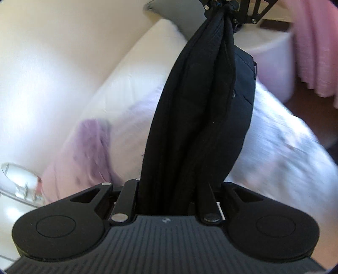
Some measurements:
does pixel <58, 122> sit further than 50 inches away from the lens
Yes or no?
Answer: No.
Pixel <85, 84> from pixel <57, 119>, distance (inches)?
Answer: Approx. 12.5 inches.
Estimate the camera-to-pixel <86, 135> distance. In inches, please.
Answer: Approx. 26.2 inches.
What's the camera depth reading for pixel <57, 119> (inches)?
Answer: Approx. 33.5 inches.
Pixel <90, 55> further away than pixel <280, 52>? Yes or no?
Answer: Yes.
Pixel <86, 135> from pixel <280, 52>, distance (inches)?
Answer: Approx. 36.3 inches.
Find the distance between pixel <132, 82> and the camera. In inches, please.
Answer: Approx. 27.5 inches.
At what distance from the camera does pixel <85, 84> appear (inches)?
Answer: Approx. 30.6 inches.
